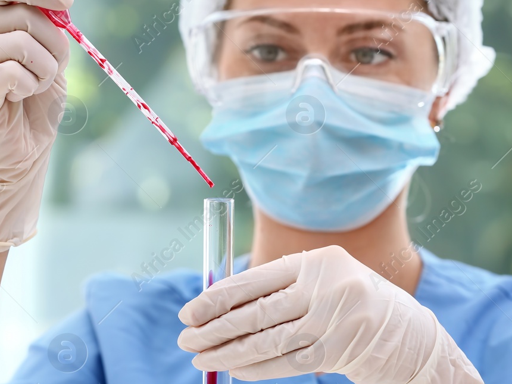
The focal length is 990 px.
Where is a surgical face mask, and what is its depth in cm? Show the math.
Location: (320, 141)
Edges: (204, 130), (437, 155)
Apparent size = √((437 - 204)² + (155 - 130)²) = 234 px
Real size ≈ 15.4 cm
Distance = focal length · real size / apparent size = 990 · 15.4 / 234 = 65.2 cm
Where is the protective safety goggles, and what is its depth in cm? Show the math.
Location: (324, 41)
Edges: (187, 41), (456, 49)
Apparent size = √((456 - 187)² + (49 - 41)²) = 269 px
Real size ≈ 18.2 cm
Distance = focal length · real size / apparent size = 990 · 18.2 / 269 = 67.0 cm
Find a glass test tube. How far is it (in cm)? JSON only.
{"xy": [218, 378], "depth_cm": 52.3}
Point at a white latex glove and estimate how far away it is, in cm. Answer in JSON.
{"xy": [337, 340], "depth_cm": 50.3}
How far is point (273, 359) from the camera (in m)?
0.514
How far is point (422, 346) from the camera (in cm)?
51.2
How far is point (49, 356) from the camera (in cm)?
65.2
